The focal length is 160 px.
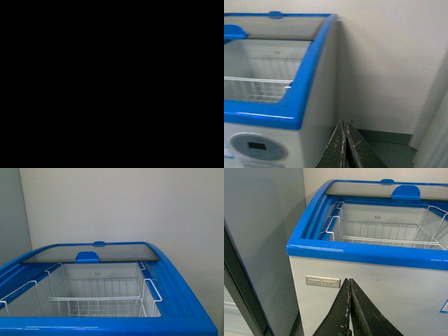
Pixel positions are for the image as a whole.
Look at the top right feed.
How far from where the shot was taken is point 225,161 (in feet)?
1.056

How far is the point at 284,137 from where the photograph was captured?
0.853 feet

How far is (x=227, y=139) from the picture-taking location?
28.2cm

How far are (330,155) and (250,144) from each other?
0.270 m

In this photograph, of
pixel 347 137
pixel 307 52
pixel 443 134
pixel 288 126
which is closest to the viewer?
pixel 347 137

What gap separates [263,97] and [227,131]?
0.510 metres

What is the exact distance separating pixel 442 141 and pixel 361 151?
0.766m

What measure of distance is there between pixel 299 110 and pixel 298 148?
72mm

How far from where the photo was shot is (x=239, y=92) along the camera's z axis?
0.673 meters

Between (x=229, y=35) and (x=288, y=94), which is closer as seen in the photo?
(x=288, y=94)

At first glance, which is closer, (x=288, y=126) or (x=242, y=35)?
(x=288, y=126)

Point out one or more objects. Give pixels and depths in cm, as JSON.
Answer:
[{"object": "pale curtain", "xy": [440, 133], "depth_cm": 67.2}, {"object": "oval grey display", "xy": [258, 147], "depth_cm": 28.0}]

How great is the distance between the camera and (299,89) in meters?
0.291

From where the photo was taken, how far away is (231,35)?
0.466 metres

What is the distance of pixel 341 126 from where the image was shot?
0.287 ft

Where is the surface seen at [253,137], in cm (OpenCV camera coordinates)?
(-14.2, 9.1, 26.9)

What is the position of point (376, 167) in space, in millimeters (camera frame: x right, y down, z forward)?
(16, 33, 62)

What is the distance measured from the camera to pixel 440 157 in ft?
2.301
